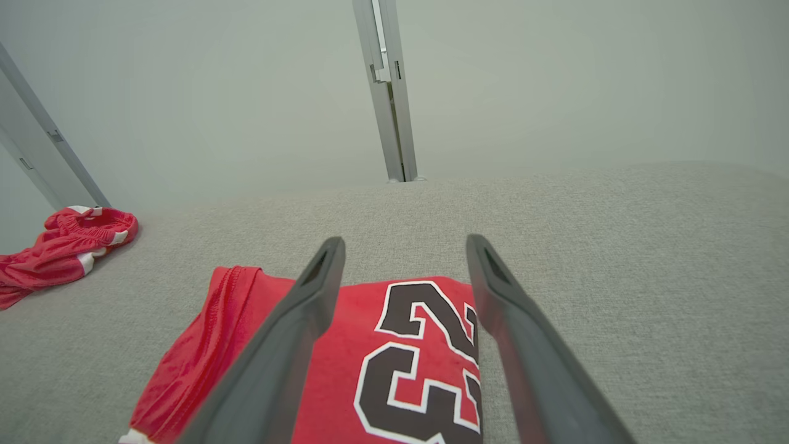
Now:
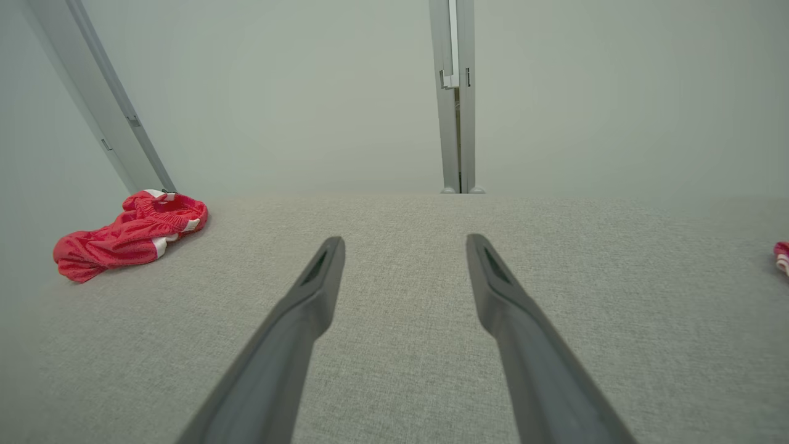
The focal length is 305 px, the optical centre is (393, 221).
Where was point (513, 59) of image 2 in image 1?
[438, 51]
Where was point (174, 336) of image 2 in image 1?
[102, 347]
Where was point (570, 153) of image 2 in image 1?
[499, 137]
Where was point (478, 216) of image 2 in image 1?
[405, 201]
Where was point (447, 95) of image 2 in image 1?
[381, 89]
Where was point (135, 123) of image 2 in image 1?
[57, 138]
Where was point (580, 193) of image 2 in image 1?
[512, 174]
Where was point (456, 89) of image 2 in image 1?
[388, 82]
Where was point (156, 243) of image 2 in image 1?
[82, 259]
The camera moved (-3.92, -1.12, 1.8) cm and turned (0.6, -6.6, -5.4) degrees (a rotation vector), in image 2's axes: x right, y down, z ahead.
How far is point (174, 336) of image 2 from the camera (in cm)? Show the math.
Same point in image 1: (102, 347)
Lens distortion: too large to triangulate
Depth by eye ≈ 26.7 cm
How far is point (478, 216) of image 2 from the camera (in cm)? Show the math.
Same point in image 1: (405, 201)
Lens distortion: small
Corrected for the turn = (405, 201) rotated by (-0.6, 6.6, 5.4) degrees = (442, 207)
Parallax in x = 442 − 478 = -36 px
Pixels from centre = 442 − 393 = 49 px
Depth = (focal length × move right − pixels from centre × move ahead) ÷ parallax = (305 × (-3.92) − 49 × 1.8) ÷ (-36) = (-1195.6 − 88.2) ÷ (-36) = -1283.8 ÷ (-36) = 35.7 cm
